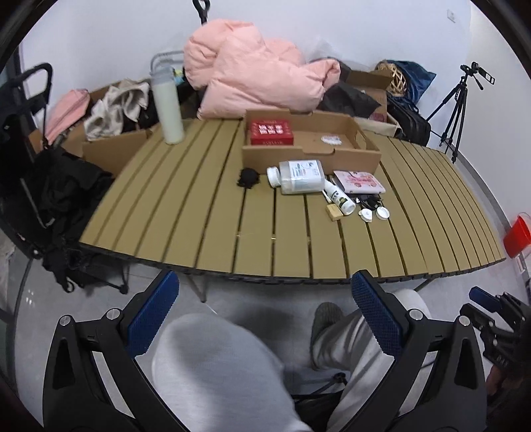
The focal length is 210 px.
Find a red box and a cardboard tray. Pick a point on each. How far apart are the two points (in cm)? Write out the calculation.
Red box: at (266, 132), depth ≈ 49.0 cm
Cardboard tray: at (356, 153), depth ≈ 40.1 cm
Gap across the image ≈ 21.0 cm
Depth gap = 49.0 − 40.1 = 8.9 cm
Straight-line distance = √(gap across the image² + depth gap²) = √(21.0² + 8.9²) = 22.8 cm
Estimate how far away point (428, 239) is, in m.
0.329
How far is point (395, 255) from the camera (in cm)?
31.0
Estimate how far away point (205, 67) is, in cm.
60.6
